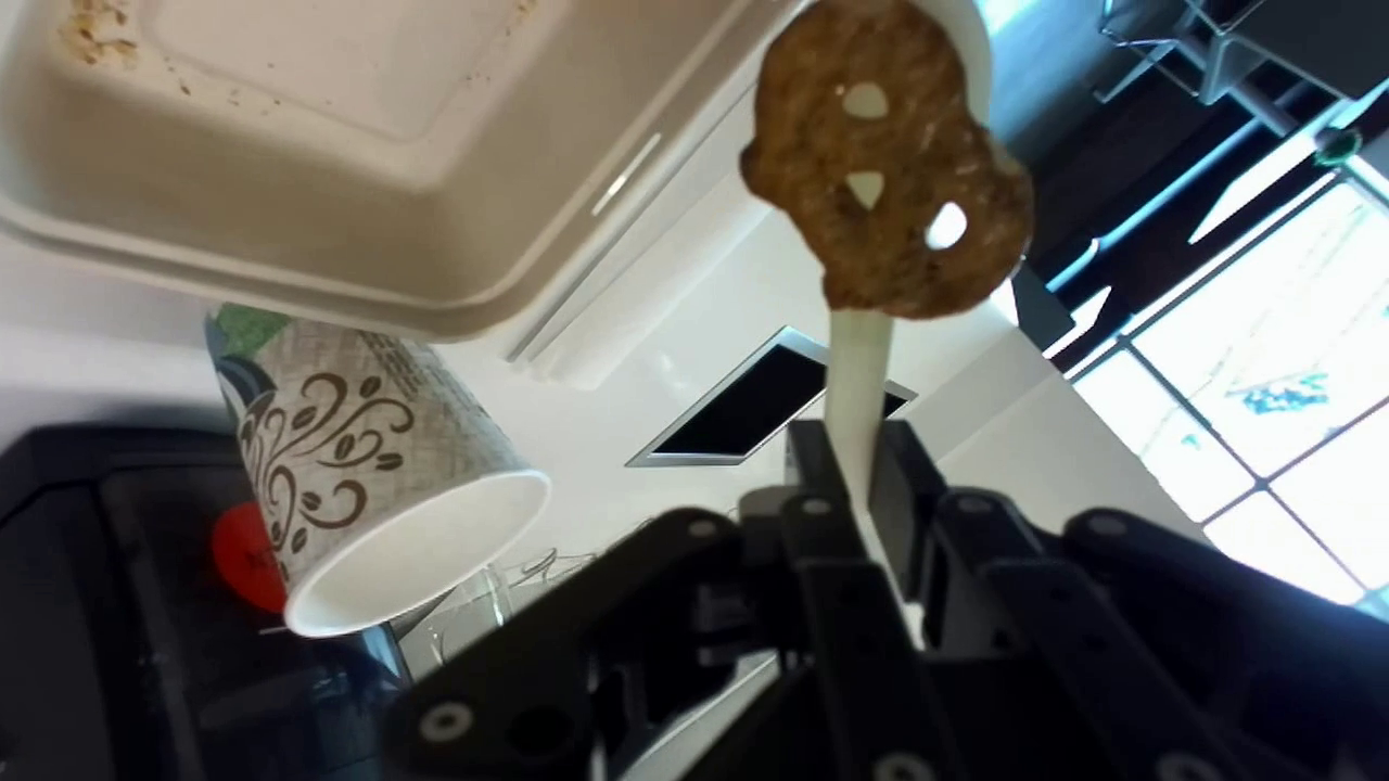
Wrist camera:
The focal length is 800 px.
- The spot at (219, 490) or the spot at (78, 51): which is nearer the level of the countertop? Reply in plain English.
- The spot at (78, 51) is lower.
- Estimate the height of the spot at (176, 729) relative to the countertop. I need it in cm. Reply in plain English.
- Its height is 11.4cm.
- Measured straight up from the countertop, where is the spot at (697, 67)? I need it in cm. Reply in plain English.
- Its height is 5.0cm.
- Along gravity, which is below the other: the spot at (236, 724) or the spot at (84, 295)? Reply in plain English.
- It's the spot at (84, 295).
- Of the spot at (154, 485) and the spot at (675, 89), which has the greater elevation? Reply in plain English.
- The spot at (675, 89) is higher.
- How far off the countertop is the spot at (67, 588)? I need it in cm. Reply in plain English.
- It's 5.7cm up.
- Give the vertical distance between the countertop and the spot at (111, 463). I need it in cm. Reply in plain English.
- Its height is 1.7cm.
